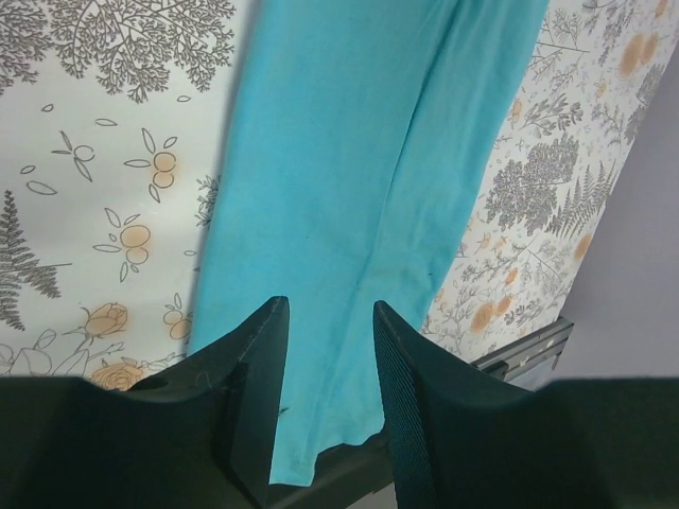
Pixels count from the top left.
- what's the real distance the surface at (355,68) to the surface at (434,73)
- ~6.4 cm
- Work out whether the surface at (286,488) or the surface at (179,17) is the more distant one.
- The surface at (286,488).
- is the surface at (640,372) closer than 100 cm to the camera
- yes
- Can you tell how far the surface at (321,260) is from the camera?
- The depth is 26.5 cm.
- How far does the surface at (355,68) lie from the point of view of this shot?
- Maybe 21.9 cm.
